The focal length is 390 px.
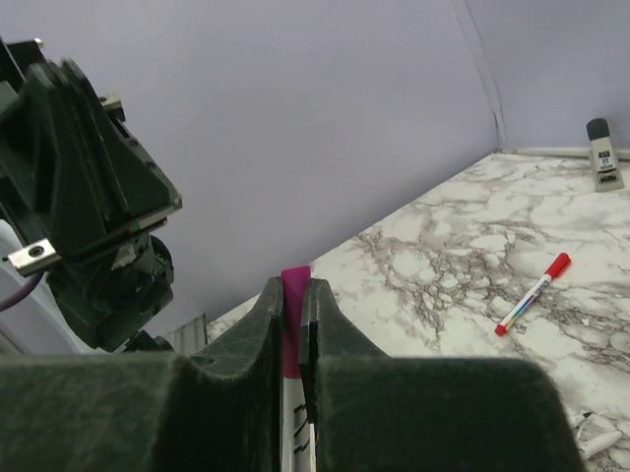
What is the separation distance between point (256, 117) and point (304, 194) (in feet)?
0.56

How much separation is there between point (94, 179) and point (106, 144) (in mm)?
18

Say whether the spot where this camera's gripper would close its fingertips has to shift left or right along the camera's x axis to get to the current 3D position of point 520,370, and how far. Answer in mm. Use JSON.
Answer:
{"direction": "right", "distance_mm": 25}

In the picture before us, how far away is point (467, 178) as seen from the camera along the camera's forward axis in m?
0.79

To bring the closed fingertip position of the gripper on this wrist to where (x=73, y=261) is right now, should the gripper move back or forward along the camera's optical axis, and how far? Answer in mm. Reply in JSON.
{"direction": "forward", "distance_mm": 30}

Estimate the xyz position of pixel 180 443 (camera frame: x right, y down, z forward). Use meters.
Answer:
(-0.011, 0.017, 0.032)

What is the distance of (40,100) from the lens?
13.7 centimetres

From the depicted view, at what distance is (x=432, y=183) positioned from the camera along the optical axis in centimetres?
84.7

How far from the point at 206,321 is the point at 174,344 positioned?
0.08 m

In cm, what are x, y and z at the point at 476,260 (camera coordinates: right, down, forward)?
(22.4, 3.1, 54.1)

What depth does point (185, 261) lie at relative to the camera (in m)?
0.74

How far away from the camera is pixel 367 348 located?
81mm

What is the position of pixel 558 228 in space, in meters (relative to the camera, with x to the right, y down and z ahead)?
(0.328, -0.012, 0.521)

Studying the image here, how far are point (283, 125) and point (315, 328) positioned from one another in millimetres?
671

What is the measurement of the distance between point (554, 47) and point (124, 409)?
80.7 cm

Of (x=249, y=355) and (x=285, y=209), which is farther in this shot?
(x=285, y=209)

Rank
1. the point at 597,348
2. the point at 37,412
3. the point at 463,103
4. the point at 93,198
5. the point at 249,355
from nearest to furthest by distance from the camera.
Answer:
the point at 37,412 → the point at 249,355 → the point at 93,198 → the point at 597,348 → the point at 463,103

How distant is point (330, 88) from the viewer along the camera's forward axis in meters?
0.73

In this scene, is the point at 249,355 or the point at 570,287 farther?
the point at 570,287

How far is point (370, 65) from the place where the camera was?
0.74 metres

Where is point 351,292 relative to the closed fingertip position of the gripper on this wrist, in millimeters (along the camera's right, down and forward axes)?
(62, 68, 465)

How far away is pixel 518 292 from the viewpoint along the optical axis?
1.482 feet

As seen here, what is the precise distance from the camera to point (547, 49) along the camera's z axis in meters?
0.65

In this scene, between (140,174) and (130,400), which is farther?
(140,174)

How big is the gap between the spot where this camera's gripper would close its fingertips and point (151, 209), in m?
0.09

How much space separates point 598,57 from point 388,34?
34.8cm

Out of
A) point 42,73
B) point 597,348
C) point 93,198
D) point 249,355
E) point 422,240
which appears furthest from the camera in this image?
point 422,240
